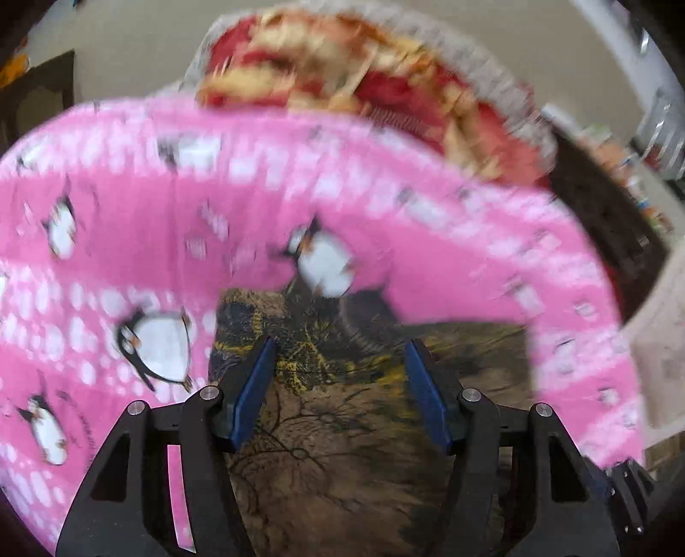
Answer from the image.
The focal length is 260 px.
Prompt: In this image, is the pink penguin blanket located at <129, 223> over 49 millimeters away from the camera?
Response: yes

Prompt: Give an estimate of the distance between the point at <185, 255> and the pink penguin blanket located at <129, 223>.
Response: 43 millimeters

Prompt: In this image, is the point at <331, 318> over 300 millimeters away from the camera?
Response: no

Prompt: Taking depth into account, what's the distance between the point at <156, 103> and the point at <412, 177>?
Response: 293 millimeters

